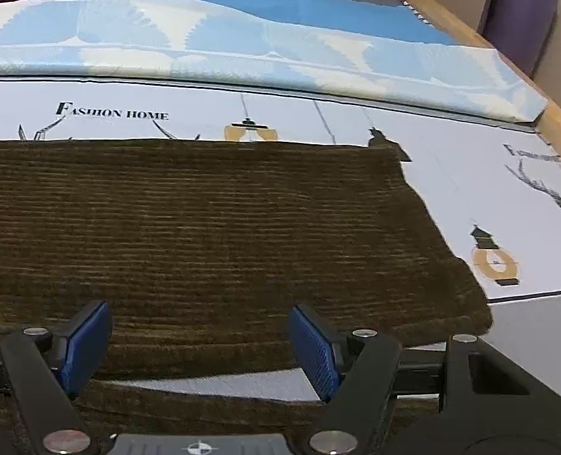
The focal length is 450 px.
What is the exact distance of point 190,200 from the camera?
0.369m

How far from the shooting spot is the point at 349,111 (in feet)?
1.861

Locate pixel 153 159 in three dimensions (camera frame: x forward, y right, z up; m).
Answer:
(0.391, -0.113, 0.061)

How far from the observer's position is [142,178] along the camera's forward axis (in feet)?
1.229

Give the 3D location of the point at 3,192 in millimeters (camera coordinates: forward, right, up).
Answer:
(322, -226, 27)

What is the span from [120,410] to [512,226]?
0.441 m

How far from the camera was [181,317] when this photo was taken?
28.9 cm

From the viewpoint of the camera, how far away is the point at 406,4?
110.4 centimetres

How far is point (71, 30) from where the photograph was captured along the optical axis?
572 millimetres

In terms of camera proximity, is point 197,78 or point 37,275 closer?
point 37,275

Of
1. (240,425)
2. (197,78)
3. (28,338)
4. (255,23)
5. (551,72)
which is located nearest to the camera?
(28,338)

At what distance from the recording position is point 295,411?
0.837 ft

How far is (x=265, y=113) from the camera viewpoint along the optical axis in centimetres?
51.5

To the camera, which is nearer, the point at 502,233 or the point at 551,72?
the point at 502,233

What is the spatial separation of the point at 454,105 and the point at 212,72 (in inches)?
14.71

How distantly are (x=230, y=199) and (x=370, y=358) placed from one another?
304 mm

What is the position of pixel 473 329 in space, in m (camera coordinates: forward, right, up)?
(0.339, 0.159, -0.083)

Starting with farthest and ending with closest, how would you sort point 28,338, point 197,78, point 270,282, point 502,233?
point 197,78 → point 502,233 → point 270,282 → point 28,338

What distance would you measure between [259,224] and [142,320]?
0.131 metres

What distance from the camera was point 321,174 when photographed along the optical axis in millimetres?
436

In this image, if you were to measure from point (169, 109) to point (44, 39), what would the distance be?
0.847 feet

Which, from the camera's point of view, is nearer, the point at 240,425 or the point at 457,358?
the point at 457,358

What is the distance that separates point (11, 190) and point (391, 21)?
0.894m
